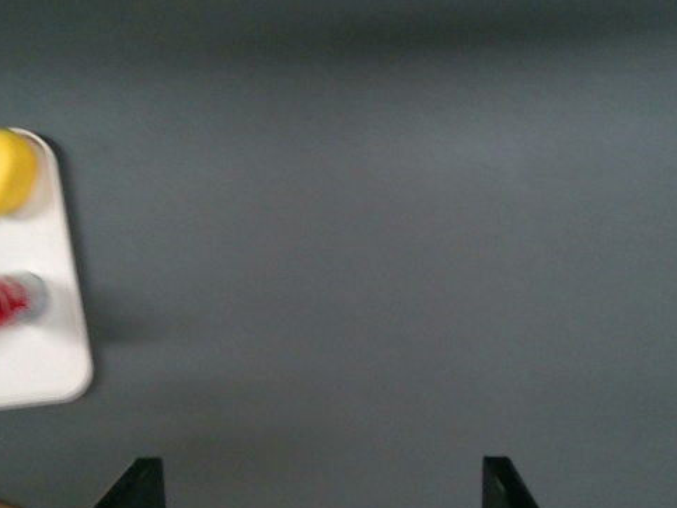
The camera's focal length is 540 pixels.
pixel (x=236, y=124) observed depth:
54 centimetres.
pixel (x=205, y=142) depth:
54 centimetres.
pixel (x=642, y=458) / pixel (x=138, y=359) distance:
53 centimetres.
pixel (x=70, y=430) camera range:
55 centimetres.
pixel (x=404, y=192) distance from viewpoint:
54 centimetres.
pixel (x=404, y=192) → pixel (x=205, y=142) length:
20 centimetres.
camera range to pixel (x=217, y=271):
54 centimetres.
